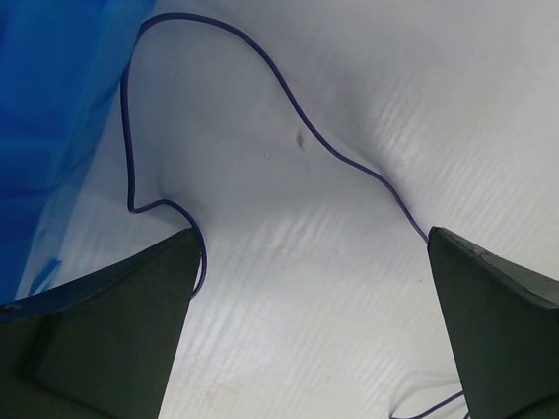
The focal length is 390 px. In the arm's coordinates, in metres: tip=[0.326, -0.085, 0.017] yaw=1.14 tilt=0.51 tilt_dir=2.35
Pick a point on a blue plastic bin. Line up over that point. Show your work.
Blue plastic bin: at (74, 5)
Spot straight below the gripper: (310, 229)
Offset right in the image ~ -0.051 m
Offset up in the image ~ 0.079 m
Image right, in the arm's axes = (cos(yaw), sin(yaw)) = (cos(1.14), sin(1.14)) = (0.418, 0.909)
Image up, in the arm's axes = (-sin(yaw), cos(yaw)) = (-0.909, 0.418)
Move = offset right * image right + offset up * image up = -0.051 * (0.418, 0.909) + 0.079 * (-0.909, 0.418) = (-0.093, -0.013) m
Goal = tip + move = (0.326, -0.085) + (-0.093, -0.013) = (0.233, -0.098) m
Distance to move = sqrt((-0.093)**2 + (-0.013)**2) = 0.094 m
Lined up already (within 0.02 m)? 0.094 >= 0.02, so no
